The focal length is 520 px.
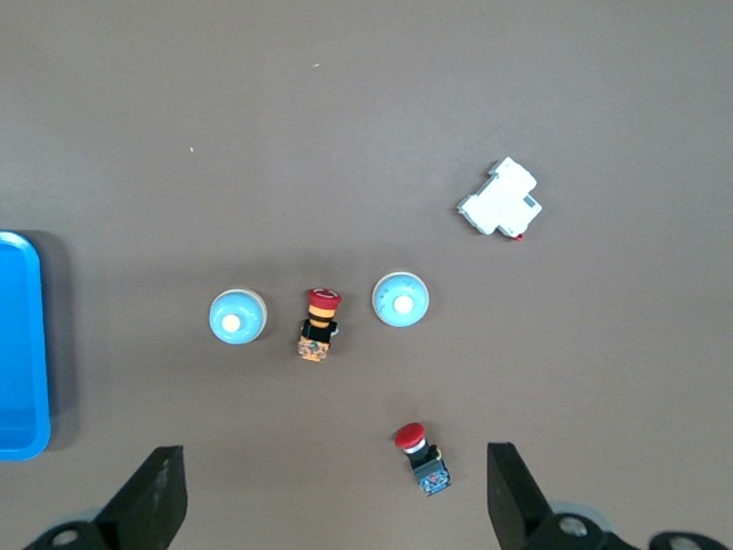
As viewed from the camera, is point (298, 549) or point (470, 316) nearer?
point (470, 316)

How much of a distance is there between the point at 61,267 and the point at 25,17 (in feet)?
0.90

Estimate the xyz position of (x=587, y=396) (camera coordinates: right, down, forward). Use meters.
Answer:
(0.266, 0.146, 0.615)

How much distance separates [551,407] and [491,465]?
0.52 meters

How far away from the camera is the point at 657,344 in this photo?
23.87 inches

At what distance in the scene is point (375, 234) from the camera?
587mm

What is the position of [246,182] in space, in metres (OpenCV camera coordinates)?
(-0.135, -0.104, 0.578)

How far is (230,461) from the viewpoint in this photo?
0.63m

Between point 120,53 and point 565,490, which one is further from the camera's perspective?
point 565,490

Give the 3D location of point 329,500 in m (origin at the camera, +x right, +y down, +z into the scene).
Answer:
(-0.045, 0.276, 0.634)

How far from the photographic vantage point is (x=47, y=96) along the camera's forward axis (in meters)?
0.56

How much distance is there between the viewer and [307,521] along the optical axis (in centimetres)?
63.8

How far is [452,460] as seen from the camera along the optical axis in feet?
2.06

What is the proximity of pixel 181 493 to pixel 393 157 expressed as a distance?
1.559ft

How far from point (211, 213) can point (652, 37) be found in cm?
52.8

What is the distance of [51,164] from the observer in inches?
22.58

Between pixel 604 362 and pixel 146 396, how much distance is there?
547 mm

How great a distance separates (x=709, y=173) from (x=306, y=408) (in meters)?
0.54

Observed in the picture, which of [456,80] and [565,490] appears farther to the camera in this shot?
[565,490]

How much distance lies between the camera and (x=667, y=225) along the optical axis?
586 millimetres

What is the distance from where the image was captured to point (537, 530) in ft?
0.36
